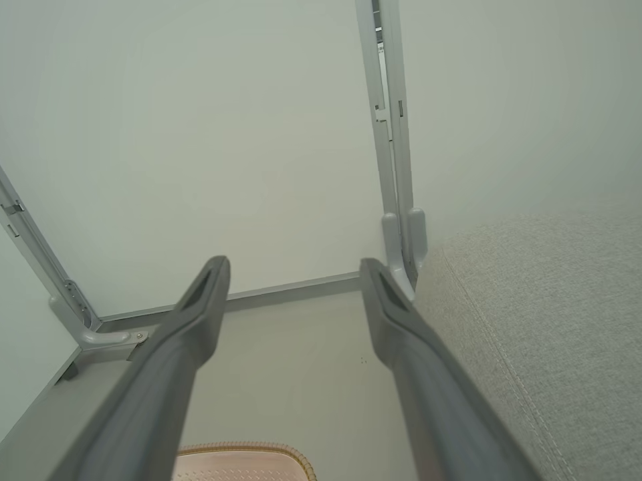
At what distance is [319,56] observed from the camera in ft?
2.291

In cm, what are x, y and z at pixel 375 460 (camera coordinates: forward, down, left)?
(56.9, 37.9, -9.3)

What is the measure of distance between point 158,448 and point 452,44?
0.834 meters

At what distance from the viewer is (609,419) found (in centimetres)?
24.4

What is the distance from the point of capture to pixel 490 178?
2.704ft

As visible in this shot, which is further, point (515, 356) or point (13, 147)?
point (13, 147)

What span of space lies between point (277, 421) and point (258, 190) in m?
0.530

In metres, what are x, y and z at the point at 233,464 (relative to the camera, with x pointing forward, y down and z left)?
(0.481, 0.342, 0.132)

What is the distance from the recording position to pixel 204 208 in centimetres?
83.5

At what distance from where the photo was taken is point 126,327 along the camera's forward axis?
100.4cm

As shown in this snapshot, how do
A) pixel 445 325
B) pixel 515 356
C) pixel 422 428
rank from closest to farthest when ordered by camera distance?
pixel 422 428 → pixel 515 356 → pixel 445 325

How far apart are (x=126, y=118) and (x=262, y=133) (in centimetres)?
32.9

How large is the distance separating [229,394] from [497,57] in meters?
0.942

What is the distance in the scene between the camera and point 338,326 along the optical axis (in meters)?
0.871

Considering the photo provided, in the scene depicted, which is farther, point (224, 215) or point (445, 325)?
point (224, 215)

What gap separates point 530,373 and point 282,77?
683 mm

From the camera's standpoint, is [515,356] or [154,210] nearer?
[515,356]

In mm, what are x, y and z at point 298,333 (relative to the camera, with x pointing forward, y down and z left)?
(876, 249, 60)

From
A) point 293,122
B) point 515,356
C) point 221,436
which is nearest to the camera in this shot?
point 515,356

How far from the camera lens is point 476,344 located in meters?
0.360

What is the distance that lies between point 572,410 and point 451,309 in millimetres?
170

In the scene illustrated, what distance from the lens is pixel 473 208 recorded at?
0.860 metres

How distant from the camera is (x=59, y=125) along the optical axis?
717 millimetres
